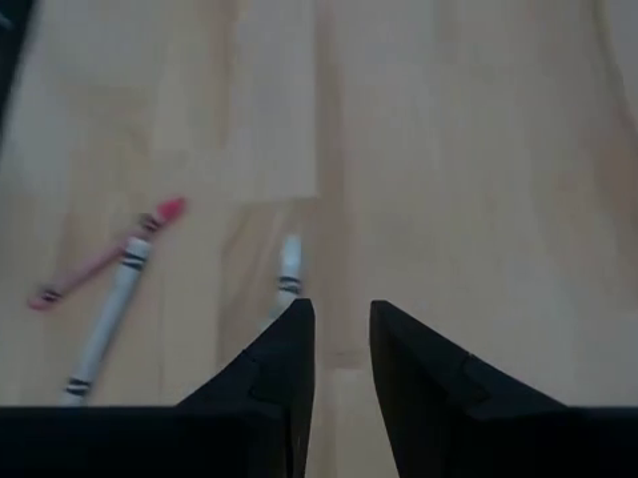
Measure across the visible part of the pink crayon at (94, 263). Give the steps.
Physical span ≈ 9.3 cm
Edge pixels: (32, 308), (184, 200)
Span in pixels = √((184 − 32)² + (308 − 200)²) = 186 px
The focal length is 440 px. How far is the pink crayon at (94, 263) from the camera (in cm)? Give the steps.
Depth = focal length × physical span ÷ span in pixels = 440 × 9.3 ÷ 186 = 22.0 cm
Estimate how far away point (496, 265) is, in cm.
17.7
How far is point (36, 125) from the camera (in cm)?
26.1
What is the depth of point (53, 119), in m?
0.26
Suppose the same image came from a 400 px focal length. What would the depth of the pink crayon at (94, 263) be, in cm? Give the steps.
Depth = focal length × physical span ÷ span in pixels = 400 × 9.3 ÷ 186 = 20.0 cm
